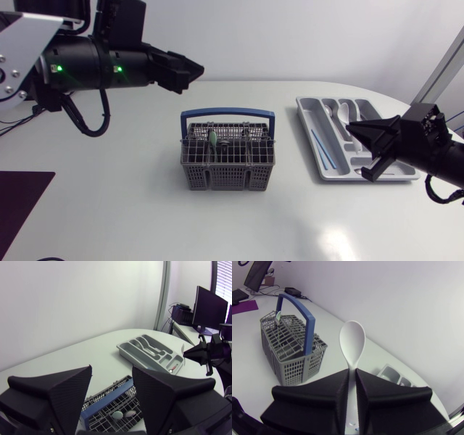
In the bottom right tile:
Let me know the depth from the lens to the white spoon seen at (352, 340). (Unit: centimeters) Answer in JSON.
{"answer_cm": 10.8}
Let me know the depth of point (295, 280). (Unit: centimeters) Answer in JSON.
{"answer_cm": 110.6}
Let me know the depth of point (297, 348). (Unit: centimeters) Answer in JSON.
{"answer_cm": 25.0}
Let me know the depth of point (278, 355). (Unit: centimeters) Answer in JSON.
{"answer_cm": 20.8}
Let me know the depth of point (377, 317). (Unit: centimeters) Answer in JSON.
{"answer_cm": 69.2}
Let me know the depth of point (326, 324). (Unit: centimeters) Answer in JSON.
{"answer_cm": 70.0}
